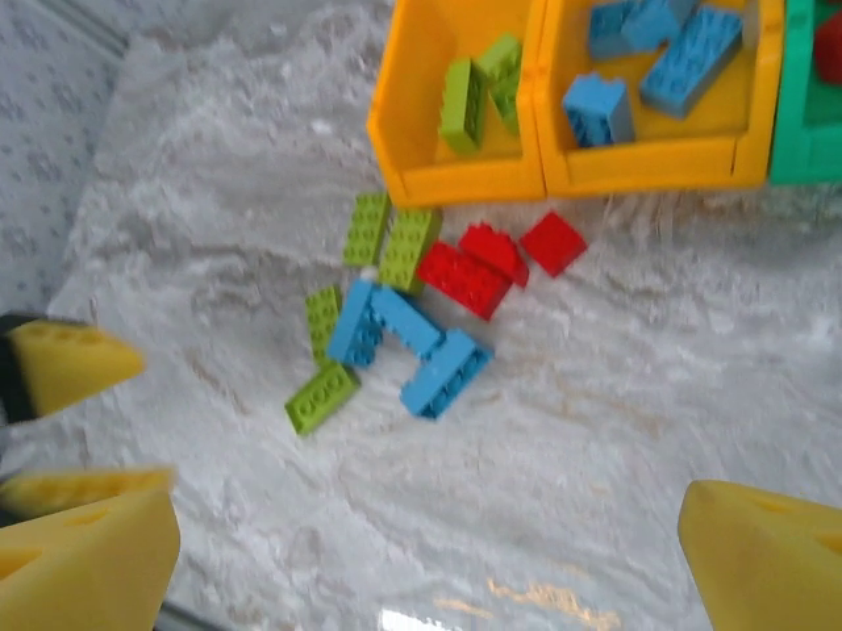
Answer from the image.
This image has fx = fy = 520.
Report the horizontal and vertical correction that brings the gripper in line with the orange bin at (461, 180).
Right 0.027m; up 0.005m.
To line the hand up with the green bin at (804, 159), how far left or right, and how far up or down?
Right 0.193m; up 0.034m.
After going 0.2m forward, am I still short of the orange bin at (461, 180)?
Yes.
would 0.28m of forward travel leave the gripper short of the green bin at (804, 159)
No.
